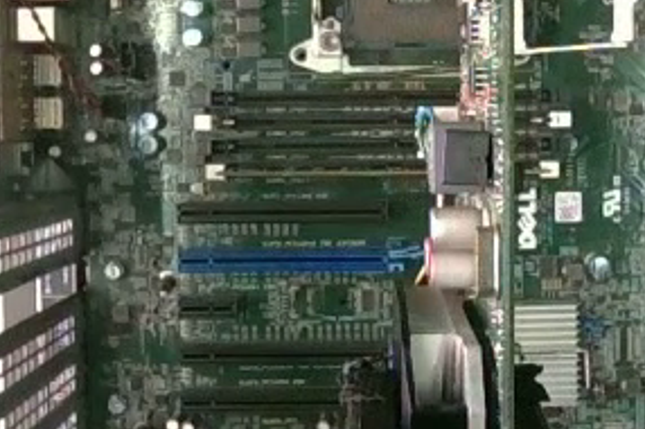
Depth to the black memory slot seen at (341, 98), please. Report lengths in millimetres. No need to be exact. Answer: 383 mm.
